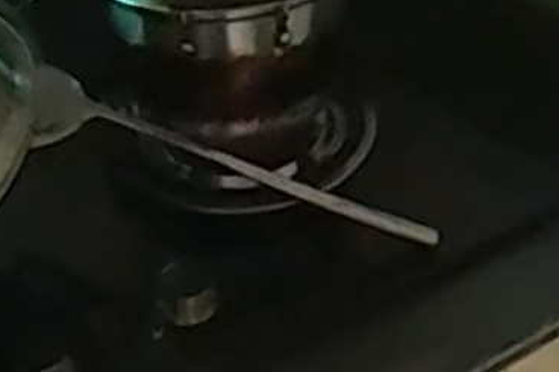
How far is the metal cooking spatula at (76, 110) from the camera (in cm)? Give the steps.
Opposite edges: (34, 71), (438, 244)
Real size ~ 29.8 cm
Size in pixels = sqrt((438 - 34)**2 + (244 - 71)**2) = 439 px
Focal length ~ 1080 px
Distance from the camera = focal length * real size / size in pixels = 1080 * 29.8 / 439 = 73.3 cm
